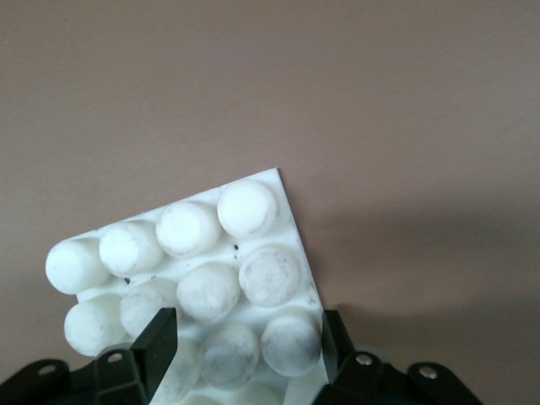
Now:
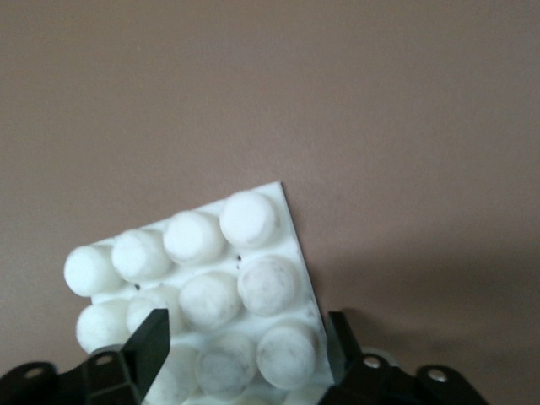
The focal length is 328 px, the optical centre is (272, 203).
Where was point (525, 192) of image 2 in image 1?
out of view
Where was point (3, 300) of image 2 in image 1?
out of view
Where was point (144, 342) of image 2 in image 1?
on the gripper
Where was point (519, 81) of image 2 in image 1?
[15, 356]
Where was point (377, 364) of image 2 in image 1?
on the gripper
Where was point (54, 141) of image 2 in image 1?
out of view
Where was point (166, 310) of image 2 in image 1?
moved
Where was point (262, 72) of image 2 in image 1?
out of view
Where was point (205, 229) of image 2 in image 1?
moved
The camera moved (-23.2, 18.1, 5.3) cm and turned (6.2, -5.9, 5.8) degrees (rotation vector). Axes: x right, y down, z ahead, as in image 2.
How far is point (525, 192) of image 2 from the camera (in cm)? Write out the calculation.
In image 1: out of view, so can't triangulate
Depth ≈ 14.0 cm
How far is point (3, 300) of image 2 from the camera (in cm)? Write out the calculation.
In image 1: out of view, so can't triangulate
Depth ≈ 22.2 cm
